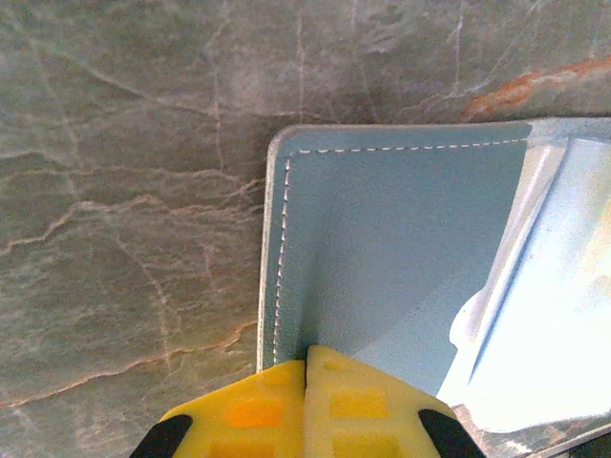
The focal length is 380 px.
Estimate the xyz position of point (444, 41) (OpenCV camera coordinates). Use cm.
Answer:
(2.7, -3.5, 7.0)

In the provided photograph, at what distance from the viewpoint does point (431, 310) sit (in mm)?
102

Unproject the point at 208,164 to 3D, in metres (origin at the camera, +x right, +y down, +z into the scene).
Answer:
(-0.016, -0.011, 0.064)

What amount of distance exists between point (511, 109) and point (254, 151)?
2.36 inches

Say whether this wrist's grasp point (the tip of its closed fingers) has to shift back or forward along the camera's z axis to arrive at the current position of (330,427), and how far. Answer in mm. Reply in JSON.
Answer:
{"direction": "back", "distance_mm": 34}

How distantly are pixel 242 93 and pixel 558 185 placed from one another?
8.7 centimetres

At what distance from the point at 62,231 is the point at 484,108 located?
0.085 metres

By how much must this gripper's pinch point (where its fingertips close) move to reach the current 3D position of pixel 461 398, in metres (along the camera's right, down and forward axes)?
(0.057, 0.026, 0.041)

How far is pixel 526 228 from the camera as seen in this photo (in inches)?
4.00

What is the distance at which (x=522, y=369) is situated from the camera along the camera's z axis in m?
0.142

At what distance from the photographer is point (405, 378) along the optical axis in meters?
0.112

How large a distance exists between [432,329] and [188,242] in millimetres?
73

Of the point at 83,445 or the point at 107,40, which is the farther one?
the point at 83,445

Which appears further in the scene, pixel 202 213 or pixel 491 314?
pixel 491 314

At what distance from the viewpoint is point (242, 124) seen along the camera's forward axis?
0.063 m

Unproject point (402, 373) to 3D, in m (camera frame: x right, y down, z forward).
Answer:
(0.030, 0.043, 0.111)

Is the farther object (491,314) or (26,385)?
(491,314)

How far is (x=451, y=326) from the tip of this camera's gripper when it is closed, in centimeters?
4.6

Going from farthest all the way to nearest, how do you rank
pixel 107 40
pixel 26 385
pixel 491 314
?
1. pixel 491 314
2. pixel 26 385
3. pixel 107 40

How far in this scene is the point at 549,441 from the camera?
21.7 cm

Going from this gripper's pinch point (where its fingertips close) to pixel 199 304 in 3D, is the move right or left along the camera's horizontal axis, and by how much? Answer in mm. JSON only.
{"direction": "left", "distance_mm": 22}

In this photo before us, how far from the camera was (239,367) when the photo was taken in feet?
0.297

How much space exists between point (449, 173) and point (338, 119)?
0.030 meters

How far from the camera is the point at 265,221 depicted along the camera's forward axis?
73 mm

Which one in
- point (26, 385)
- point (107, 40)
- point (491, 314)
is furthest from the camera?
point (491, 314)

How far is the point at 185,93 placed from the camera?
58 millimetres

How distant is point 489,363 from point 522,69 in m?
0.096
